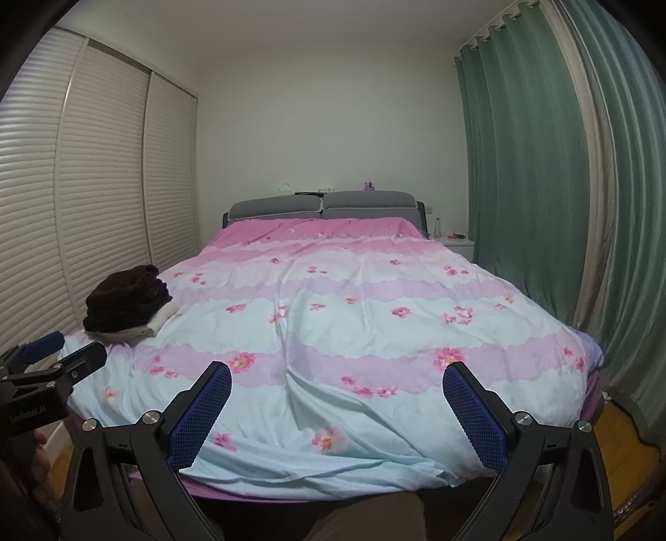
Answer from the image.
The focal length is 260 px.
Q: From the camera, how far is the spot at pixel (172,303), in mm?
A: roughly 812 millimeters
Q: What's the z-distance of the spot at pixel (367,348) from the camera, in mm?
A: roughly 563 millimeters
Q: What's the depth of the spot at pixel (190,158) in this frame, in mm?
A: roughly 2250 millimeters
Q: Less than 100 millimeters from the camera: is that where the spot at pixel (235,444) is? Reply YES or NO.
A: NO
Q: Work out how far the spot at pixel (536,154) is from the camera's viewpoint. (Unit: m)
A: roughly 1.227 meters
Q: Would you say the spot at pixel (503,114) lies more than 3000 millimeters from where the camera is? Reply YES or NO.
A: NO
